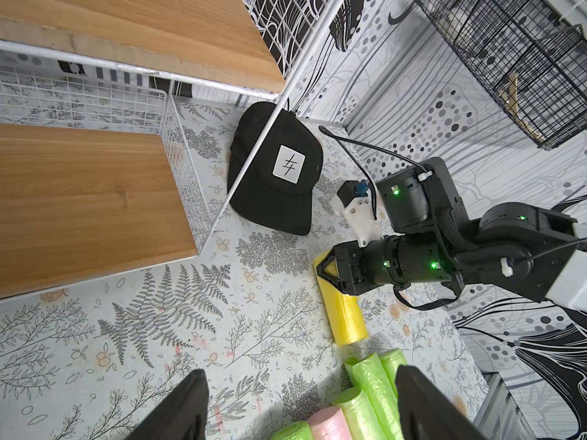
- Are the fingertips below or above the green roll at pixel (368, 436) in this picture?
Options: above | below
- above
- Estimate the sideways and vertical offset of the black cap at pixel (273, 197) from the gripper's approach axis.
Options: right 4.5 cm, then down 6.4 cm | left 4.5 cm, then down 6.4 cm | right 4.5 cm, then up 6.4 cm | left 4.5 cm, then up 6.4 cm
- left 4.5 cm, then down 6.4 cm
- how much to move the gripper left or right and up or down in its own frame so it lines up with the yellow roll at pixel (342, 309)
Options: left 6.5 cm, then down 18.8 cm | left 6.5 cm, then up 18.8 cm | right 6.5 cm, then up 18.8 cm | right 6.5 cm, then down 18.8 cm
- right 6.5 cm, then down 18.8 cm
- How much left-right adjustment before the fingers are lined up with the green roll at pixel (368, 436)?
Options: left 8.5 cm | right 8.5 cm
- right 8.5 cm
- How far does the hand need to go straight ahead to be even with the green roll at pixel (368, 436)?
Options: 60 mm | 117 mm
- 117 mm
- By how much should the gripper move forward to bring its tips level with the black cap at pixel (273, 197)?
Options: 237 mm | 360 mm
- 360 mm
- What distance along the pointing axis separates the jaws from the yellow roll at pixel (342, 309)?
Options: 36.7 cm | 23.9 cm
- 23.9 cm
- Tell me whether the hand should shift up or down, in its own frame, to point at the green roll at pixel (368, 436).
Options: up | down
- down
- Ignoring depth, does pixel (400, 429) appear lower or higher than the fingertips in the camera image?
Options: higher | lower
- lower
